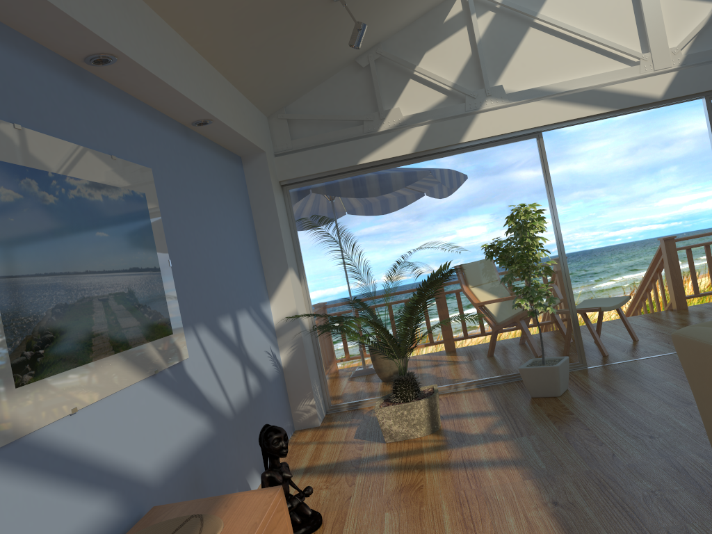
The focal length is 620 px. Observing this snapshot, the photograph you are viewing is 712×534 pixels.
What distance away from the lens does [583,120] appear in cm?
495

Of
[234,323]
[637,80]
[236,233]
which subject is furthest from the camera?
[637,80]

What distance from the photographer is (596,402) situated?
4.07 metres

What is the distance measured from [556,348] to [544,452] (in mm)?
1891

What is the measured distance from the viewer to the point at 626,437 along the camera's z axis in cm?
333

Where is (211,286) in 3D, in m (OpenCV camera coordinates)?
(-0.83, 0.11, 3.56)

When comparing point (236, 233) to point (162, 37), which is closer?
point (162, 37)

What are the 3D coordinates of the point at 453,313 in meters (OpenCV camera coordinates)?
(0.82, 0.39, 5.16)

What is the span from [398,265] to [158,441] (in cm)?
299

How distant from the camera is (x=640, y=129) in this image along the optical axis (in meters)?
11.0

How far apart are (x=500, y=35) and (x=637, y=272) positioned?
7.55 meters

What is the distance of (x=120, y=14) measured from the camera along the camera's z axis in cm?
249

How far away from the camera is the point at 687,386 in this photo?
402cm

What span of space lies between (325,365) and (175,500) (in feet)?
8.97

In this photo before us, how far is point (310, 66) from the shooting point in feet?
15.4

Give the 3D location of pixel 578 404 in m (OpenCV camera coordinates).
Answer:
(1.48, 0.91, 4.10)

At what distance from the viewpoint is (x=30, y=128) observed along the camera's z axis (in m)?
2.05

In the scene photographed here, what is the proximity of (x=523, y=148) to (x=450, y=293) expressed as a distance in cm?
134

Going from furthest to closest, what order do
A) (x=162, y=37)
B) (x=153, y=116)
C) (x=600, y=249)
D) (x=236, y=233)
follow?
(x=600, y=249) → (x=236, y=233) → (x=153, y=116) → (x=162, y=37)

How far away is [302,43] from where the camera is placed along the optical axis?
13.8 feet

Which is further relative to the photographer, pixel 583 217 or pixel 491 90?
pixel 583 217

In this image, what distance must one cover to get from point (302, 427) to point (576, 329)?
2.36m

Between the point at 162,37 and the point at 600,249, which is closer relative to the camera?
the point at 162,37
